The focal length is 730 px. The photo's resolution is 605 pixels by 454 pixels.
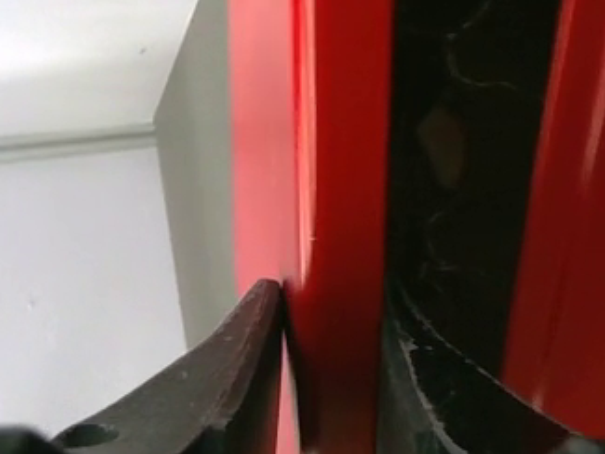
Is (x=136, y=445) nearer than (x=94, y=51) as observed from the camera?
Yes

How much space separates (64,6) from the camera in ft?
2.041

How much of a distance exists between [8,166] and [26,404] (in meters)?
0.330

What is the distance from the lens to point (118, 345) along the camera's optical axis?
3.495 feet

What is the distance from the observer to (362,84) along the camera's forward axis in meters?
0.100

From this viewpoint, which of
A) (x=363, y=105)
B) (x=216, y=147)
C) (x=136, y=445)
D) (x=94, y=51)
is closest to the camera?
(x=136, y=445)

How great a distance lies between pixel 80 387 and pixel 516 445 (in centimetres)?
105.2

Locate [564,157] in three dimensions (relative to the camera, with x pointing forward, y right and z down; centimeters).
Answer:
(12.0, 4.4, -1.2)

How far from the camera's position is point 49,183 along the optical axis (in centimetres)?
105.5

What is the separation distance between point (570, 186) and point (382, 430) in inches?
2.04

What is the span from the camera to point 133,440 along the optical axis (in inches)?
2.87

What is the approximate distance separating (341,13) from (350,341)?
0.168 feet

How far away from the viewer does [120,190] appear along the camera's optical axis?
1.082 metres

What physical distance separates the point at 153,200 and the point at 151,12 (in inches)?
18.32

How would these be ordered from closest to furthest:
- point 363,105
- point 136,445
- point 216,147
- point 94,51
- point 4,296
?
point 136,445 → point 363,105 → point 216,147 → point 94,51 → point 4,296

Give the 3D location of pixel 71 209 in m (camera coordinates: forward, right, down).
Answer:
(1.062, -0.329, -0.026)

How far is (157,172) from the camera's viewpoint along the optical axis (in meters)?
1.101

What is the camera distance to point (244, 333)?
110mm

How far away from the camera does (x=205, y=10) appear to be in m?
0.622

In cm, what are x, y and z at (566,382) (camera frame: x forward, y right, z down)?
(13.6, 5.0, 2.9)

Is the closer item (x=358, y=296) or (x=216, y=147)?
(x=358, y=296)

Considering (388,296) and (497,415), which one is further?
(388,296)

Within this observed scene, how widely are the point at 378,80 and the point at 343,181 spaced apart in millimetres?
15
